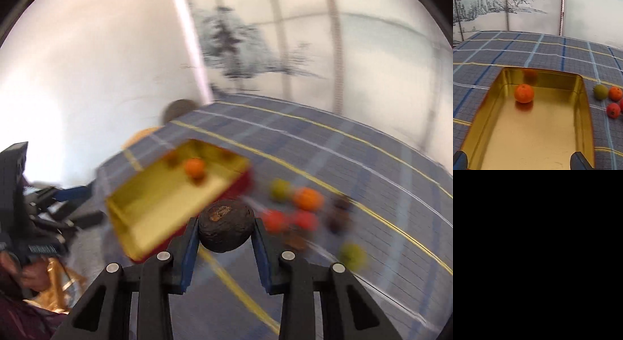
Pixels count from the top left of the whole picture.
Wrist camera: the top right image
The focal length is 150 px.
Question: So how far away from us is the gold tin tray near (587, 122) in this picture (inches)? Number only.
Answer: 9.0

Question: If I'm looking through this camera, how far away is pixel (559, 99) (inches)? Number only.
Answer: 12.7

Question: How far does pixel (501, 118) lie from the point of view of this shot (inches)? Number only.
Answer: 10.7

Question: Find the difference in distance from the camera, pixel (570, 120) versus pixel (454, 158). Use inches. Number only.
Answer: 7.8

